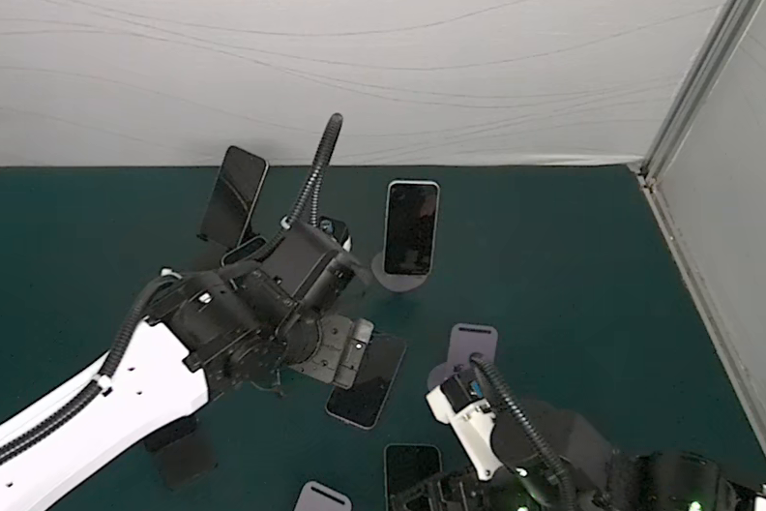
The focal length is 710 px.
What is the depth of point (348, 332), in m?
0.659
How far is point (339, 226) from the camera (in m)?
0.672
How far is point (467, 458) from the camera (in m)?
0.623
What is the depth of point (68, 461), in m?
0.439
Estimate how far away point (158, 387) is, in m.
0.498
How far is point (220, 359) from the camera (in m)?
0.483
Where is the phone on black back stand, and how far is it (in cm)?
(233, 186), 138.7 cm
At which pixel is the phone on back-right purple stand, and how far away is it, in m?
(411, 240), 1.033 m
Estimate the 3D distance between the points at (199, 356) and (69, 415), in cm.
9.1
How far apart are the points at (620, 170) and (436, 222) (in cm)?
46.9
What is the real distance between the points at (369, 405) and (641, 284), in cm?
48.9
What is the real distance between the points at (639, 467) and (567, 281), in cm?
58.8
